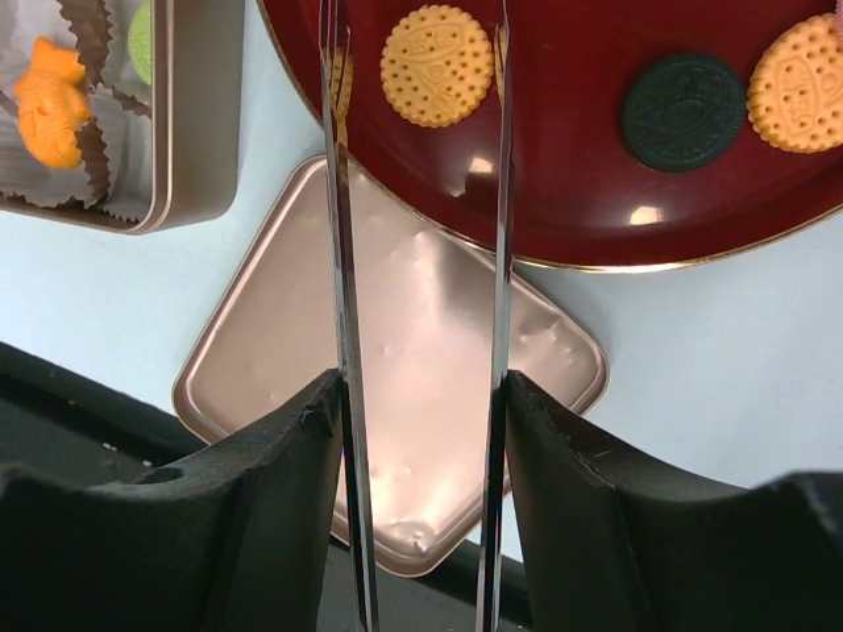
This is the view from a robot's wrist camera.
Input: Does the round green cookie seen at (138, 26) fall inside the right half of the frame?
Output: no
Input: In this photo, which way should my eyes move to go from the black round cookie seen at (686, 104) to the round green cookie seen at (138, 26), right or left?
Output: left
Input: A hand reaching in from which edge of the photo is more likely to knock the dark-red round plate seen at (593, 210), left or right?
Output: right
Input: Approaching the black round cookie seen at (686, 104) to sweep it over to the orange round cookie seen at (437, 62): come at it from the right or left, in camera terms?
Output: right
